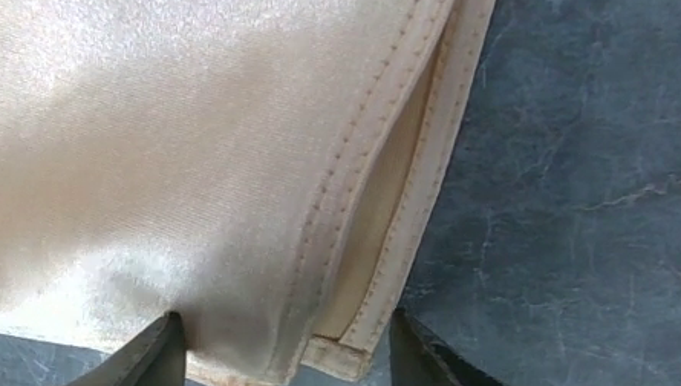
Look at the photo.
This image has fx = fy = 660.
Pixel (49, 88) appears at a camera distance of 13.7 centimeters.
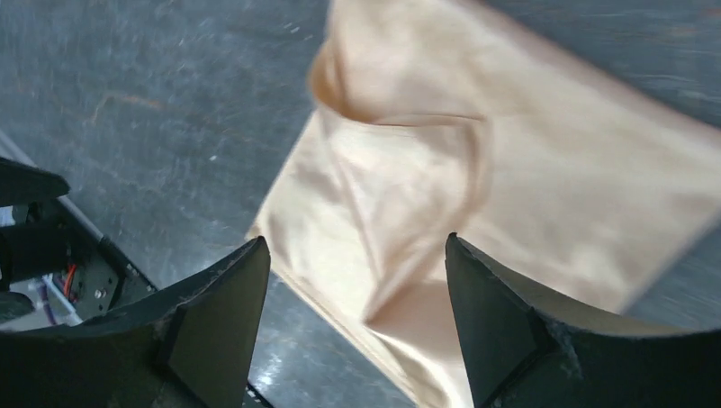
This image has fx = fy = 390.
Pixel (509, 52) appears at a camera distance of 23.4 centimeters.
